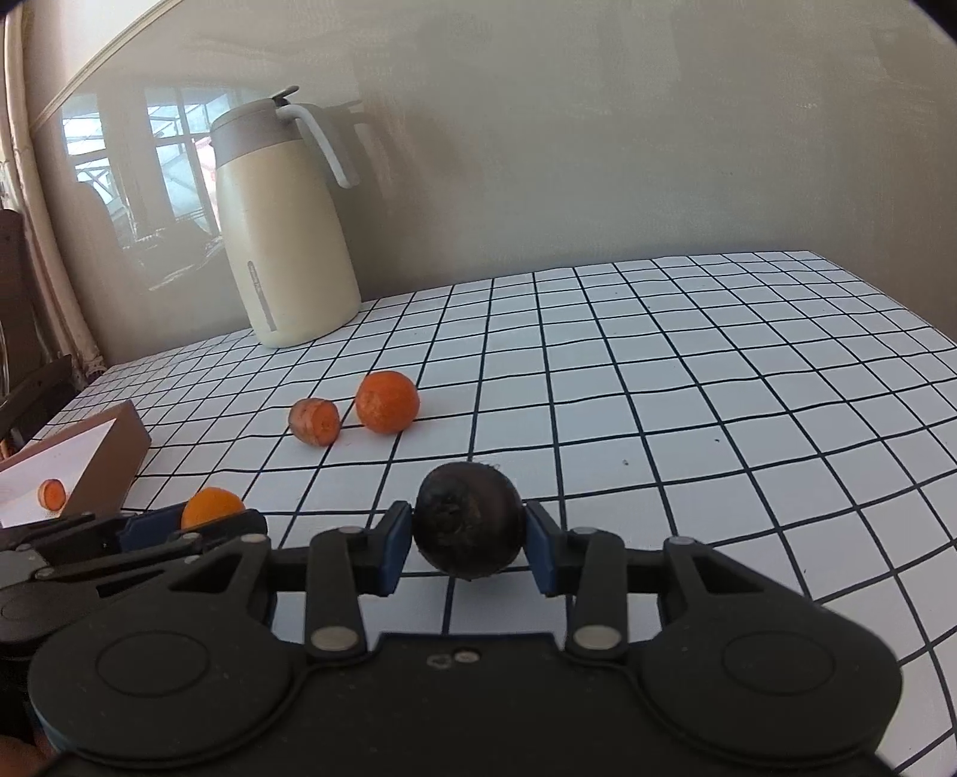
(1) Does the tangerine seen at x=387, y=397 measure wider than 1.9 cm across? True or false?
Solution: True
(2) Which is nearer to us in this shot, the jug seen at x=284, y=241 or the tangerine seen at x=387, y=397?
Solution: tangerine
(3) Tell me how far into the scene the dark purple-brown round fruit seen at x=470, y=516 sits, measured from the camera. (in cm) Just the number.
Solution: 13.1
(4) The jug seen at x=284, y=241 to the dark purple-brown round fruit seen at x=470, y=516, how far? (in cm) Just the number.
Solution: 38.2
